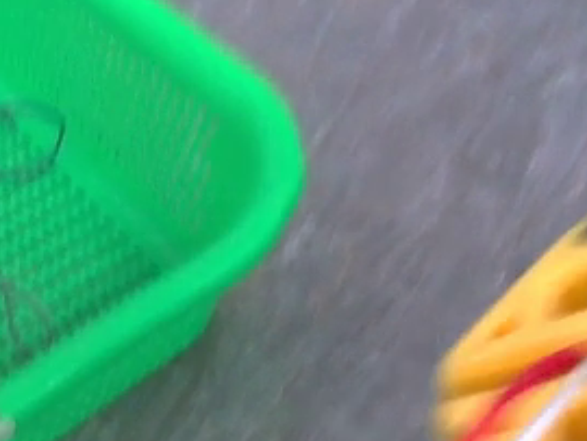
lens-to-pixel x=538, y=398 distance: 0.135 m
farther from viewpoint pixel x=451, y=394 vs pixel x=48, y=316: Pixel x=48, y=316
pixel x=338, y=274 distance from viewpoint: 0.388 m
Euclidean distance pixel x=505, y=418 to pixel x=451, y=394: 0.018 m
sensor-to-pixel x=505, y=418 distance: 0.137 m
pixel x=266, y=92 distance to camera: 0.318 m
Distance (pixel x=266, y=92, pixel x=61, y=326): 0.133 m
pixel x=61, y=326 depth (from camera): 0.358 m
